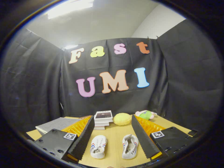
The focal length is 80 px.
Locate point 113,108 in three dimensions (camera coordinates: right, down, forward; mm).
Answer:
(26, 398, 1019)

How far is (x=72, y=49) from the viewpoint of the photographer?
124.9cm

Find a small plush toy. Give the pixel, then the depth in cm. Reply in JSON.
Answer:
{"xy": [145, 114], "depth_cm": 56.1}

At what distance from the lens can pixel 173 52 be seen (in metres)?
0.767

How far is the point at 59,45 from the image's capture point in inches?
45.86

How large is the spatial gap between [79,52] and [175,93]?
172.9 cm

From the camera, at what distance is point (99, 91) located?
1078 mm

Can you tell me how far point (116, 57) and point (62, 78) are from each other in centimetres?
96.1

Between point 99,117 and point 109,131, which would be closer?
point 109,131

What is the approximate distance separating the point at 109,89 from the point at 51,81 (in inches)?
36.65

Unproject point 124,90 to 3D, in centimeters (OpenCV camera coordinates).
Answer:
(16.6, 10.1, 104.4)

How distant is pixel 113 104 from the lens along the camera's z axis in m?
1.030

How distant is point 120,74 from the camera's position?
1081 mm

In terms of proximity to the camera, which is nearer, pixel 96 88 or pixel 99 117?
pixel 99 117

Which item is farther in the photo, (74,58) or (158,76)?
(74,58)

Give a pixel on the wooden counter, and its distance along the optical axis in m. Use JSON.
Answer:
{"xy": [114, 136], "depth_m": 0.411}

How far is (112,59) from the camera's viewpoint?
3.719 ft

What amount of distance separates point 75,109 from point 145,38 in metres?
2.002

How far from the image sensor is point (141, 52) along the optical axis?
1115 millimetres
